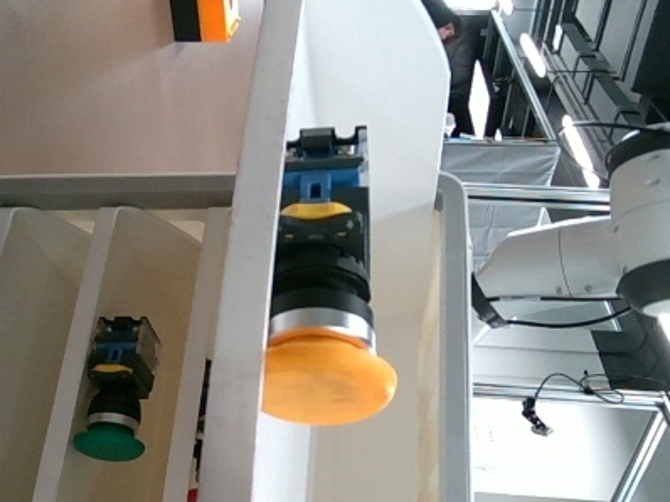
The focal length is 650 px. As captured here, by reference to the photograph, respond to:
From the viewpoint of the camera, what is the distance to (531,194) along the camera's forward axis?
1599 millimetres

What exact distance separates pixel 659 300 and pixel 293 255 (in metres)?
0.557

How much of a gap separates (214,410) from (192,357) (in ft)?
0.639

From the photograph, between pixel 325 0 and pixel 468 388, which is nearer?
pixel 325 0

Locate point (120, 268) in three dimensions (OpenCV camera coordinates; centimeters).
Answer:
(-12.8, 1.0, 37.7)

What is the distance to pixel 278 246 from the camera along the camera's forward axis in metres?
0.196

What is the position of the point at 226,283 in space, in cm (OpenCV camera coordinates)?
(-2.7, 0.8, 15.8)

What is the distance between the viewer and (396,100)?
1.031 ft

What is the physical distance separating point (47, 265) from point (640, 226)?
1.833ft

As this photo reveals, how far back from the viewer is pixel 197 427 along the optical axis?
31.4 cm

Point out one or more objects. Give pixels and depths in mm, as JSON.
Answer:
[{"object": "green-capped button", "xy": [110, 396], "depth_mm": 338}]

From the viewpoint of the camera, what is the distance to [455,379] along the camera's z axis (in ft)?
1.039

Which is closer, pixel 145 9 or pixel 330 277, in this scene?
pixel 330 277

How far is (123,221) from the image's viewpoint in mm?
377

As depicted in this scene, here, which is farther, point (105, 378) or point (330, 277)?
point (105, 378)

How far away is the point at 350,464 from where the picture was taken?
0.333 meters

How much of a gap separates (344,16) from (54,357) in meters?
0.247

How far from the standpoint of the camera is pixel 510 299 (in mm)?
830
